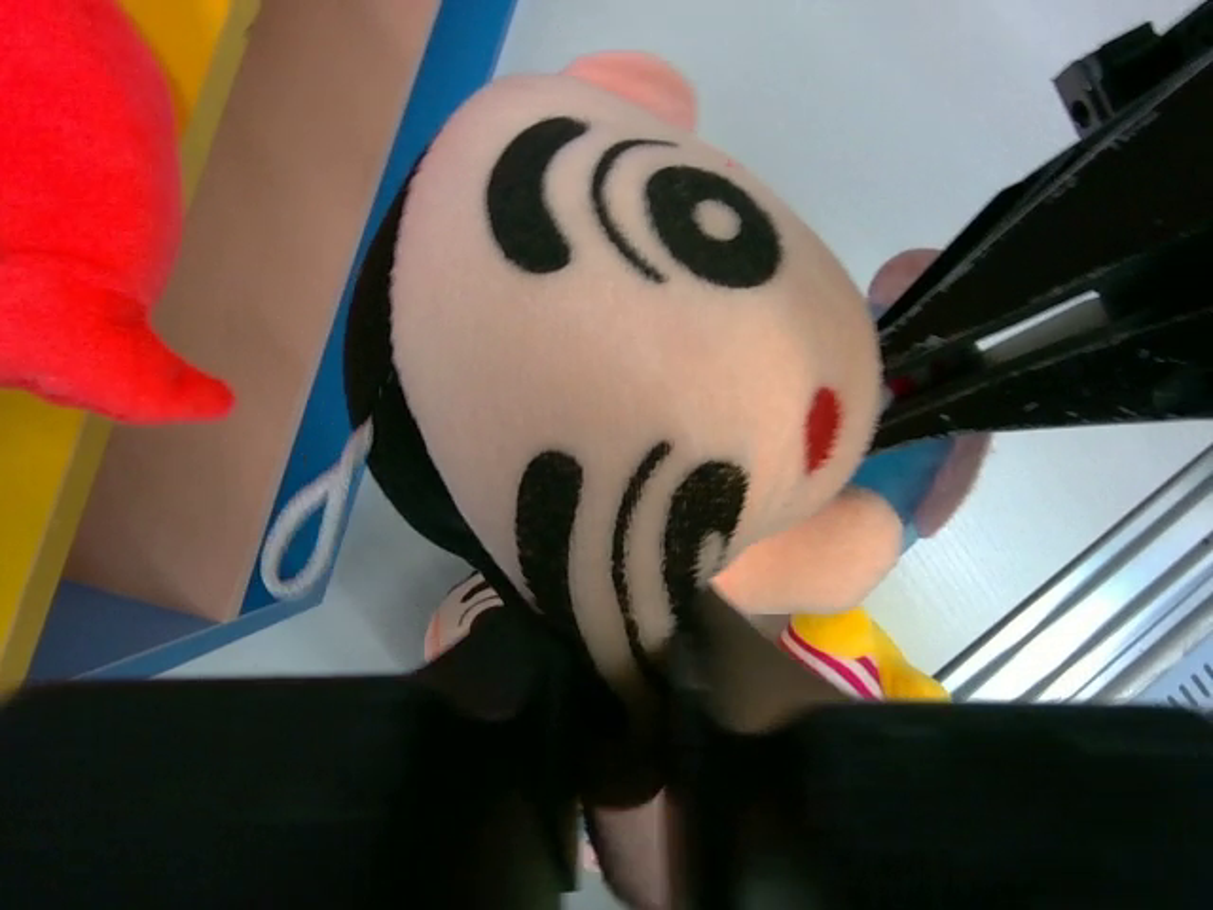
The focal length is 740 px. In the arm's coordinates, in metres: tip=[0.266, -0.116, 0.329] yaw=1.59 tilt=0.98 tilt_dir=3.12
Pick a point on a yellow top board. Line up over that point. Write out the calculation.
Yellow top board: pixel (52, 446)
Spot straight below the gripper: (620, 551)
Gap right in the picture ≈ -0.139 m
Gap up in the picture ≈ 0.025 m
Picture right, in the arm's axes = (cos(yaw), sin(yaw)) = (cos(1.59), sin(1.59)) = (-0.019, 1.000)
Picture up, in the arm's axes = (-sin(yaw), cos(yaw)) = (-1.000, -0.019)
Move = gap right * picture right + gap up * picture up = -0.139 * (-0.019, 1.000) + 0.025 * (-1.000, -0.019) = (-0.022, -0.139) m
Target = tip + move = (0.266, -0.116) + (-0.022, -0.139) = (0.244, -0.255) m
Distance to move = sqrt((-0.022)^2 + (-0.139)^2) = 0.141 m
Lined up to begin with (within 0.02 m)? 0.141 >= 0.02, so no
